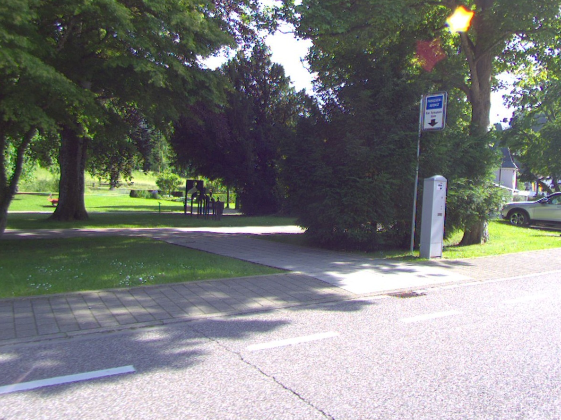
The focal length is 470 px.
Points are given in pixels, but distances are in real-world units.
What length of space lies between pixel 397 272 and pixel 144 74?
546 centimetres

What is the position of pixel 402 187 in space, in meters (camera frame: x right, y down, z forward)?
(2.91, -0.53, 11.27)

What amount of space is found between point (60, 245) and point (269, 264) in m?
5.45

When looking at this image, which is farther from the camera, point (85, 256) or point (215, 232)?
point (215, 232)

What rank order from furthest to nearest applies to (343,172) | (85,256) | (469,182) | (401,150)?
(469,182) → (343,172) → (401,150) → (85,256)

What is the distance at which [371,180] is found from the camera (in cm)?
1046

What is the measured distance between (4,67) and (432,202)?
8.60m

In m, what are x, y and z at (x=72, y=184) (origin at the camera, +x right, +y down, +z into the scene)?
(-9.92, -1.16, 21.68)

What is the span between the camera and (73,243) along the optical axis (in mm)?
11126

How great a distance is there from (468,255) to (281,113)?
1057 inches

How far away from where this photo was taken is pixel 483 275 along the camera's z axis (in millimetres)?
8598

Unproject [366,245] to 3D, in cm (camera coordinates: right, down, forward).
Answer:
(213, 84, 1187)

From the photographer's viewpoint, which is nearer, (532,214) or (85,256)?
(85,256)

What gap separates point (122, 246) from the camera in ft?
35.1

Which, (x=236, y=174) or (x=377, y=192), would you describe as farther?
(x=236, y=174)

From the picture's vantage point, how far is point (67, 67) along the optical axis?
9.33 metres

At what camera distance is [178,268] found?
24.5 feet

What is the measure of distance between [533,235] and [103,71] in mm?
14090

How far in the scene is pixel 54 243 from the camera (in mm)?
11591

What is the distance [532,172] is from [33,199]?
59562mm

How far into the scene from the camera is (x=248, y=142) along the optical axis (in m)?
29.4

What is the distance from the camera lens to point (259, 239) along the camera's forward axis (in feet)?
43.1

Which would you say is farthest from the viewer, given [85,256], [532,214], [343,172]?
[532,214]
